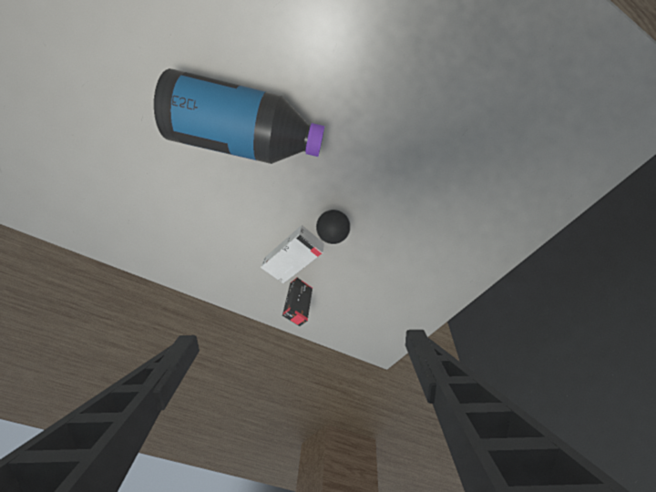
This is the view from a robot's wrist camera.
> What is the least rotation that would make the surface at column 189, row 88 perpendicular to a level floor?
approximately 39 deg
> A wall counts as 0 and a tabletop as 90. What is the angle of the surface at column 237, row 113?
approximately 59 deg
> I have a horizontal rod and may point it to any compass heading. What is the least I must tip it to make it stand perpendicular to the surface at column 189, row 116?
approximately 80 deg
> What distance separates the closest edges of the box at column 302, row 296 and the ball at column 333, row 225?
approximately 0.10 m
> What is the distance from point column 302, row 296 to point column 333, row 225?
approximately 0.14 m
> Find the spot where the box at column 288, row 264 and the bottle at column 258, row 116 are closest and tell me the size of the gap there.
approximately 0.10 m
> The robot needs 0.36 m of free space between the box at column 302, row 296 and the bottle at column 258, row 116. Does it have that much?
no
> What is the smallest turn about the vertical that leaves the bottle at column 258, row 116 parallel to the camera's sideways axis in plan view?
approximately 12 deg
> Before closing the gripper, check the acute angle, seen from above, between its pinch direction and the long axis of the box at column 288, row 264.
approximately 45 deg
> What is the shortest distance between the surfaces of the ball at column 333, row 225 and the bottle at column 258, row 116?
approximately 0.07 m
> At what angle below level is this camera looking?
approximately 53 deg
